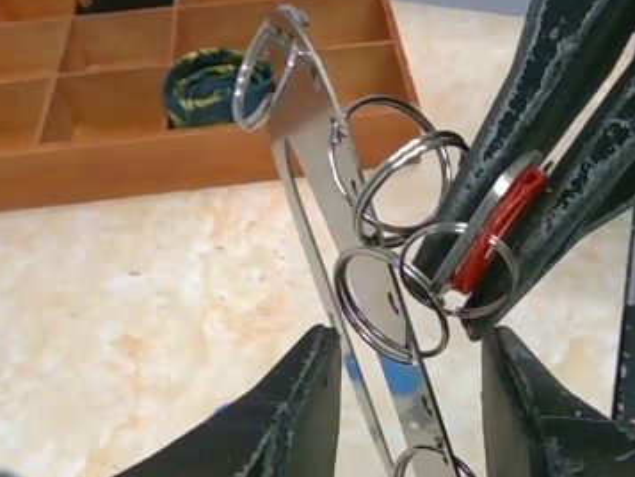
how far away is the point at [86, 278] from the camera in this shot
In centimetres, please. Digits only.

50.7

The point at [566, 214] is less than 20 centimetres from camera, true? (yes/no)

Yes

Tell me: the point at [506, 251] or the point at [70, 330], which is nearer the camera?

point at [506, 251]

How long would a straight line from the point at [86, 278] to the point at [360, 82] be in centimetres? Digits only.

24.8

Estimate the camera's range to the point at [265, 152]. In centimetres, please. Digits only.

53.7

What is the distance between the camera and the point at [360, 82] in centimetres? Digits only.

59.7

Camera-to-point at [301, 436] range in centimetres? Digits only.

9.6

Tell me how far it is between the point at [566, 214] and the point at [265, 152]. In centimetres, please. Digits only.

43.8

